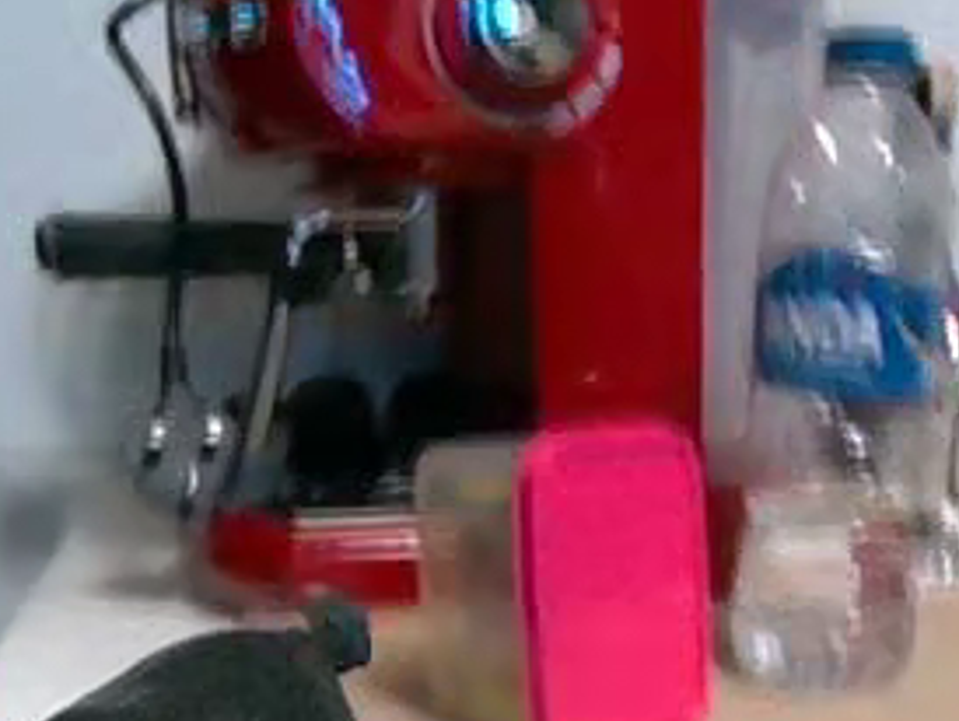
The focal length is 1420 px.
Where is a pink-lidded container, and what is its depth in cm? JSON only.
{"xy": [565, 547], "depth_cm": 34.5}
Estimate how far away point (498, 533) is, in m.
0.34
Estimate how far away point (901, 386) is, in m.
0.42
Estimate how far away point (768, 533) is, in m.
0.45
